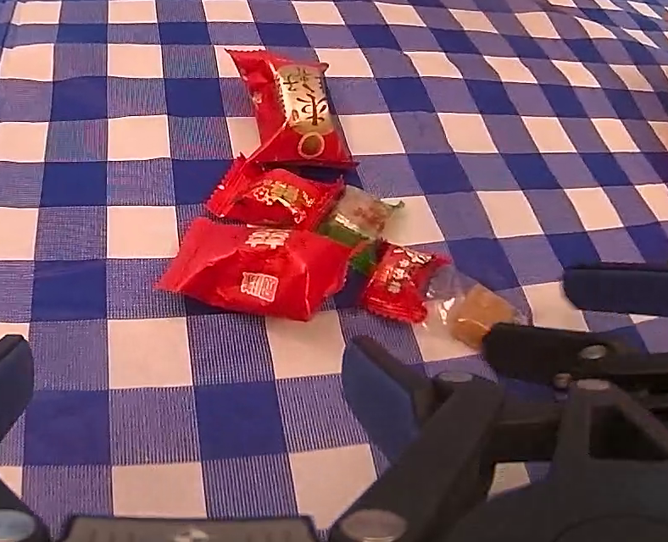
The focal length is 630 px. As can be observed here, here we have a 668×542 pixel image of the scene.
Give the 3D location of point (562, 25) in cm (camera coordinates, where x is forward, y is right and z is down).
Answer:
(42.1, 17.6, -17.0)

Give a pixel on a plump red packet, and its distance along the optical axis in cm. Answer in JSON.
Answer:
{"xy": [258, 279], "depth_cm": 21.5}

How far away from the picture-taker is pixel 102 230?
0.235 m

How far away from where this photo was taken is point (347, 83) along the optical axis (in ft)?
1.064

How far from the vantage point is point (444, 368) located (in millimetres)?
234

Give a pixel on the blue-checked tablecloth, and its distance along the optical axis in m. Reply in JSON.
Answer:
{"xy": [54, 131], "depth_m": 0.261}

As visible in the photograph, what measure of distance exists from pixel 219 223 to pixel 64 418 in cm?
9.7

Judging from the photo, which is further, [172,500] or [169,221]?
[169,221]

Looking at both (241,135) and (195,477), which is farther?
(241,135)

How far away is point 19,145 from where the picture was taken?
251 millimetres

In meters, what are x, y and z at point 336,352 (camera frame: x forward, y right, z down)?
(0.229, 0.001, 0.029)

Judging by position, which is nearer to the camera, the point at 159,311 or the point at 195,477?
the point at 195,477

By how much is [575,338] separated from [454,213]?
10.9 cm

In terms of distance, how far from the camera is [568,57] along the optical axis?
397 mm

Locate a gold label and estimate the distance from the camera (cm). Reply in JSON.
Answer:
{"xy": [296, 110], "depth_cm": 26.2}

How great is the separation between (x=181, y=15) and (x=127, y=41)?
0.140 feet

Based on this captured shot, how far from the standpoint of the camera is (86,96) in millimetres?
277

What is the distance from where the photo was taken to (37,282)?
0.214 m

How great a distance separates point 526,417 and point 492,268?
0.585 ft

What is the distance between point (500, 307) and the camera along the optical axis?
243 millimetres

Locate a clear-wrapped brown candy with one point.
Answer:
[478, 313]
